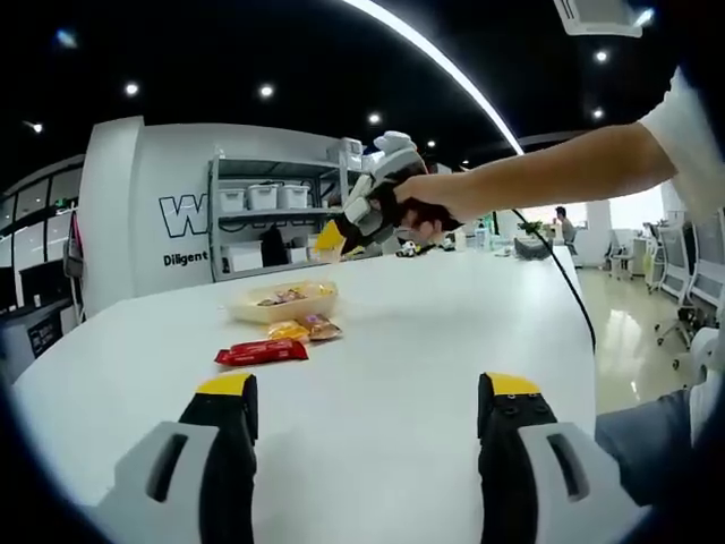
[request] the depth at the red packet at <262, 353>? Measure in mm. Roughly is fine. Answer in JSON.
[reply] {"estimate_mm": 215}
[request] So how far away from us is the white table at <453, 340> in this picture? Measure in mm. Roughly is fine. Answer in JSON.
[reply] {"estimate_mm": 241}
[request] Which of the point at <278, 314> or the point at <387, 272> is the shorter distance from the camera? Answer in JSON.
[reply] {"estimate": "point at <278, 314>"}
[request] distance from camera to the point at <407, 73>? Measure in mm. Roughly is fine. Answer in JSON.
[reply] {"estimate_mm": 2188}
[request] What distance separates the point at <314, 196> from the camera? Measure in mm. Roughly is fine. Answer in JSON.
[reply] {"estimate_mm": 2925}
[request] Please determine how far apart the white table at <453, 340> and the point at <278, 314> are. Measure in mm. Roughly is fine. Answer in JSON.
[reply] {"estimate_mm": 229}
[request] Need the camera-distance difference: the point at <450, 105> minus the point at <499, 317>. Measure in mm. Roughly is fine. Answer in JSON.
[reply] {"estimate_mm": 2637}
